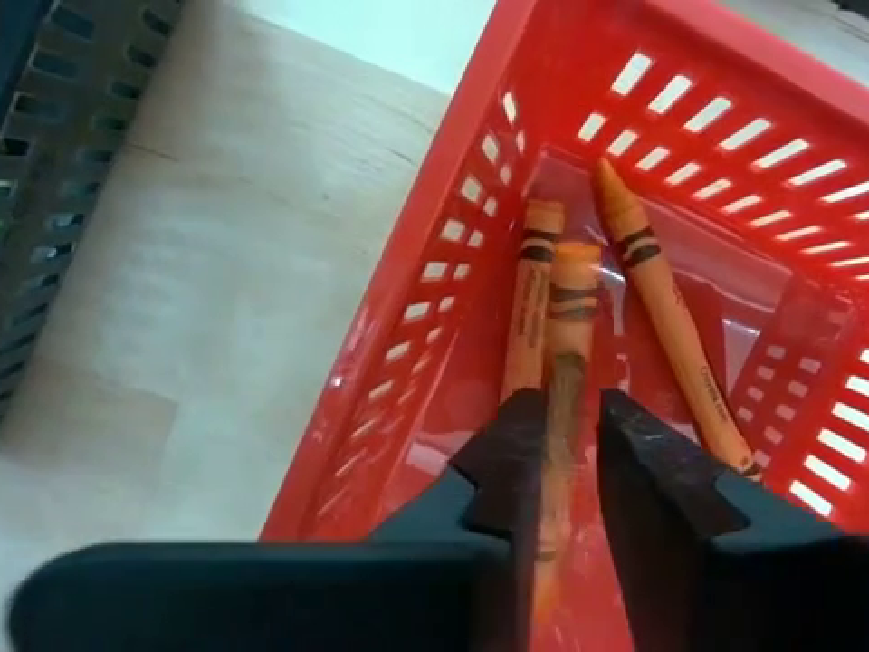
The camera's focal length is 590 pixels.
Suppose the orange crayon at (625,216) gets flicked horizontally so it crosses the whole picture before leaving. Does it go left or right?
Answer:
Left.
If this photo were placed immediately to the left of another photo, would the black bin at (69,55) be closer to the join than to this photo's outer edge?
Answer:
No.
